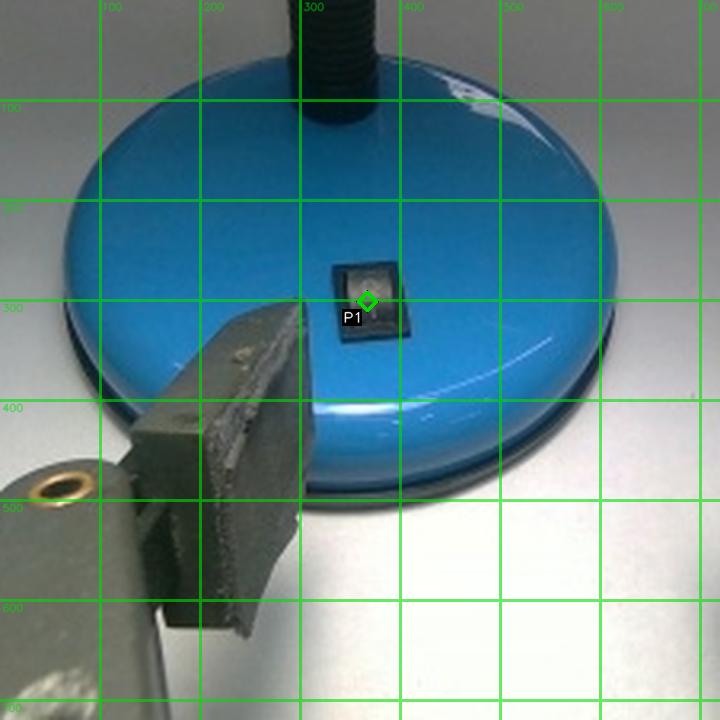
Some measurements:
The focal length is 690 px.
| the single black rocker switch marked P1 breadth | 1.4 cm |
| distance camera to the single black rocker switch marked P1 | 15.1 cm |
